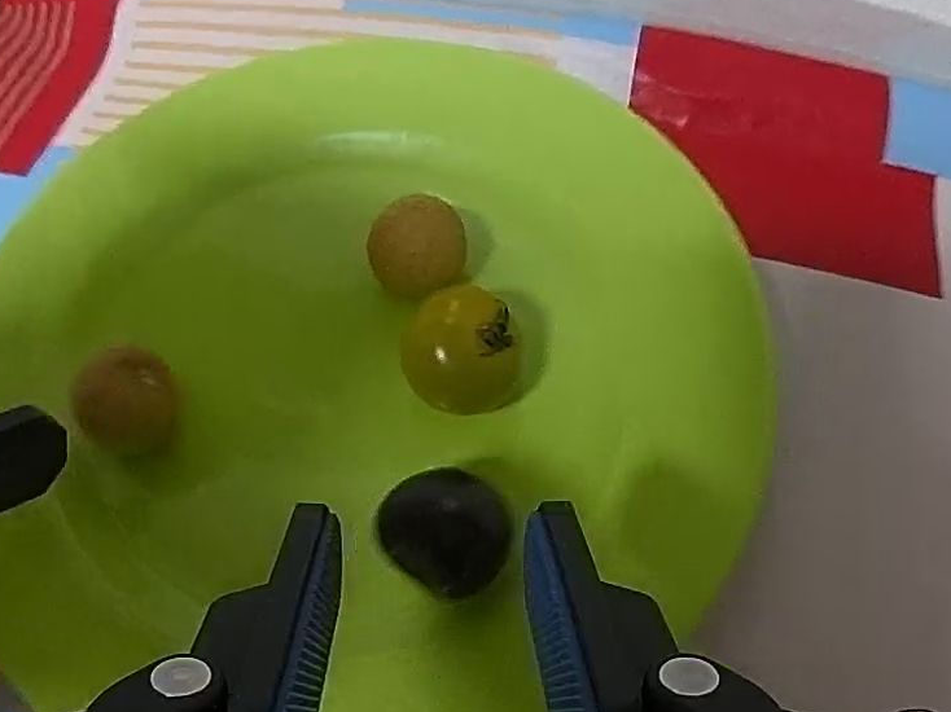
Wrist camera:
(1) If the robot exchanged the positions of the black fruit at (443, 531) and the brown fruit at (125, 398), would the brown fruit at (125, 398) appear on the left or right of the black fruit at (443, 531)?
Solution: right
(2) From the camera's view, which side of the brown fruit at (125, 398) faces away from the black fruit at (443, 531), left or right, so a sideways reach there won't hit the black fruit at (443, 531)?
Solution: left
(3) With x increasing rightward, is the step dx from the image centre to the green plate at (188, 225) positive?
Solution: no
